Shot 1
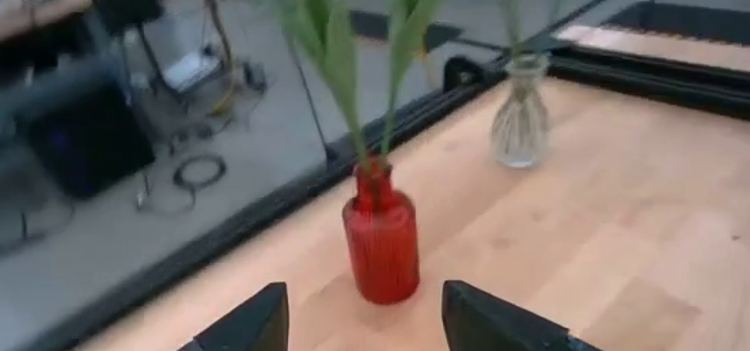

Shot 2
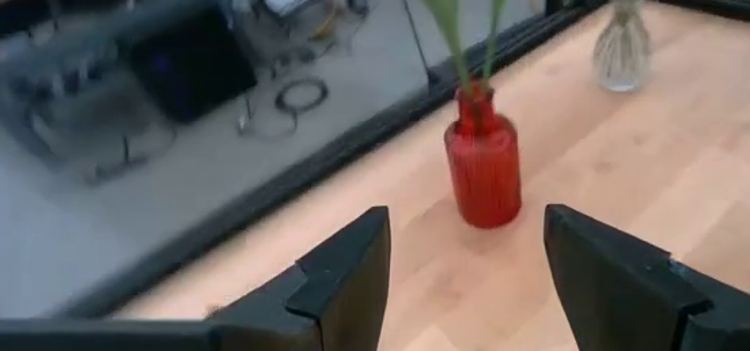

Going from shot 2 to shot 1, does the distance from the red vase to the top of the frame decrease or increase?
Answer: Increase
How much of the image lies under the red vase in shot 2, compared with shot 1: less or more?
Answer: More
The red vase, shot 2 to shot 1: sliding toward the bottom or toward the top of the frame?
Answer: Toward the bottom
